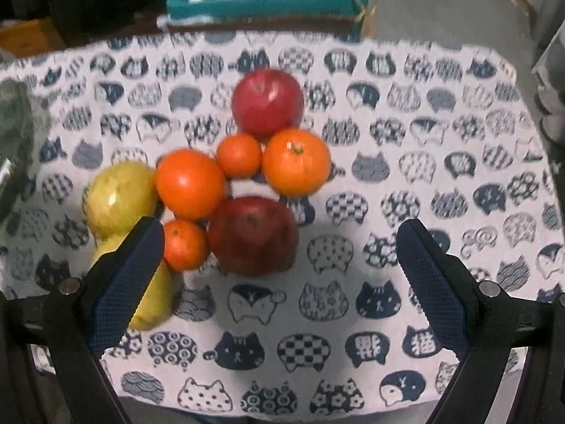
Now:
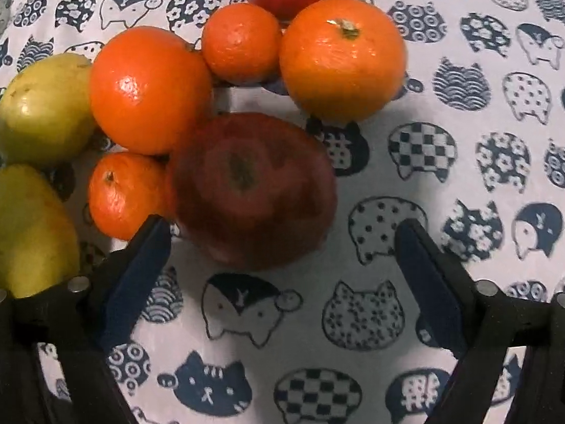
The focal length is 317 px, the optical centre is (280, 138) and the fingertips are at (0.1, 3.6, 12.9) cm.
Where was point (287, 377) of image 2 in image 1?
[283, 340]
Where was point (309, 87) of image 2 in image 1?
[279, 181]
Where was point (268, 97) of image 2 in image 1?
[257, 186]
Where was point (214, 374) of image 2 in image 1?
[240, 342]
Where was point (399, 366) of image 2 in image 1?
[350, 330]
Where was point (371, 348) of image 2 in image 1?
[330, 319]
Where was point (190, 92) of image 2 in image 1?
[216, 185]
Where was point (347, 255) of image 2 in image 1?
[308, 269]
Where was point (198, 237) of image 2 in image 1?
[228, 265]
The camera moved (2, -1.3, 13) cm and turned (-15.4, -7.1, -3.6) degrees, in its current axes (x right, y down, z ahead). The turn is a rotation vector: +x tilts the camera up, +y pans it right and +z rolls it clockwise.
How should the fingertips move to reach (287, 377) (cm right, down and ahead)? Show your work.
Same point in image 1: (283, 340)
Lens distortion: noticeable, but triangulation still works here
Without the rotation = (283, 340) rotated by (15.4, 7.1, 3.6) degrees = (311, 237)
Disparity in y = 237 - 377 = -140 px
Pixels from centre = 237 - 138 = 99 px
Depth = (focal length * move down - pixels from centre * move ahead) / disparity = (317 * (-1.3) - 99 * 13) / (-140) = (-412.1 - 1287) / (-140) = -1699.1 / (-140) = 12.1 cm
Right of the camera: about 0.3 cm
Down from the camera: about 11.6 cm
From the fingertips = (right, down, depth) - fingertips = (0.3, 11.6, 12.1) - (0.1, 3.6, 12.9) = (0.2, 8.0, -0.8) cm
Would the fingertips close on that exact spot? no
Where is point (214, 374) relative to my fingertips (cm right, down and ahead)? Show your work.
Same point in image 1: (240, 342)
Lens distortion: noticeable, but triangulation still works here
Without the rotation = (240, 342) rotated by (15.4, 7.1, 3.6) degrees = (273, 235)
Disparity in y = 235 - 374 = -139 px
Pixels from centre = 235 - 138 = 97 px
Depth = (focal length * move down - pixels from centre * move ahead) / disparity = (317 * (-1.3) - 97 * 13) / (-139) = (-412.1 - 1261) / (-139) = -1673.1 / (-139) = 12.0 cm
Right of the camera: about -3.2 cm
Down from the camera: about 11.5 cm
From the fingertips = (right, down, depth) - fingertips = (-3.2, 11.5, 12.0) - (0.1, 3.6, 12.9) = (-3.3, 7.9, -0.9) cm
Would the fingertips close on that exact spot? no
